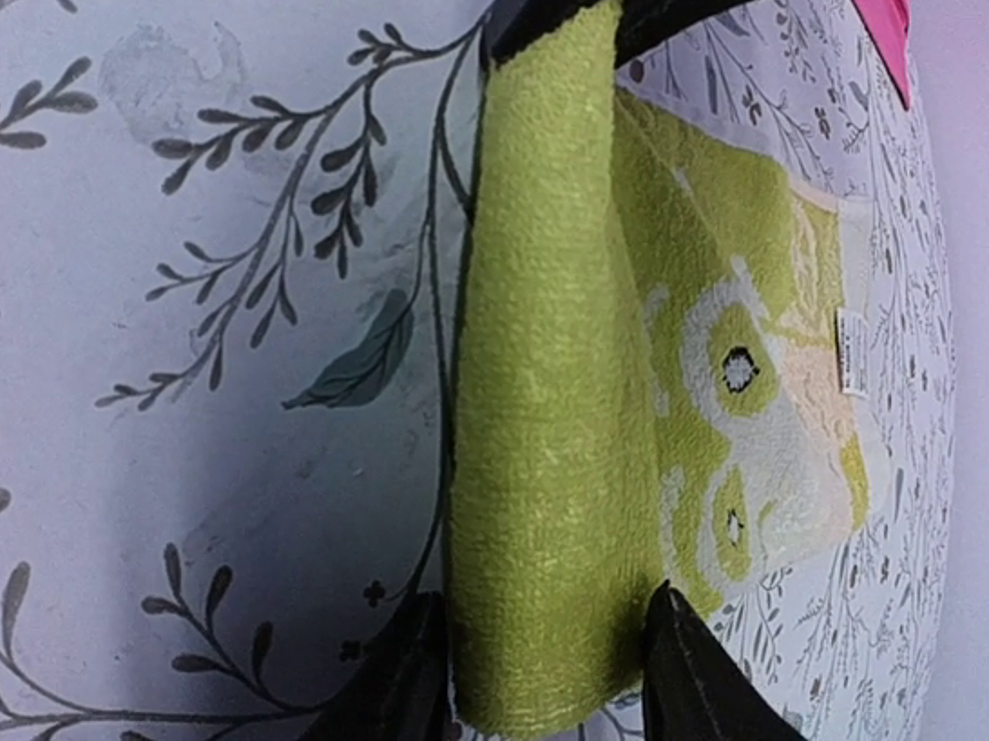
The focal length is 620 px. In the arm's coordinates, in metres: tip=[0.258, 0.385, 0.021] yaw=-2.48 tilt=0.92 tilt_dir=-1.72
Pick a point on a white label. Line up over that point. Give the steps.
White label: pixel (850, 323)
Going straight down, the gripper lands at: (545, 617)
Gap right in the picture ≈ 0.188 m
Gap up in the picture ≈ 0.060 m
Picture right, in the arm's axes = (cos(yaw), sin(yaw)) = (cos(-2.48), sin(-2.48)) = (-0.789, -0.614)
Picture up, in the arm's axes = (-sin(yaw), cos(yaw)) = (0.614, -0.789)
Move = gap right · picture right + gap up · picture up = 0.188 · (-0.789, -0.614) + 0.060 · (0.614, -0.789) = (-0.111, -0.163) m
Goal = tip + move = (0.258, 0.385) + (-0.111, -0.163) = (0.147, 0.222) m
Distance to move = √((-0.111)² + (-0.163)²) = 0.197 m
Lined up to begin with (within 0.02 m)? 0.197 ≥ 0.02, so no
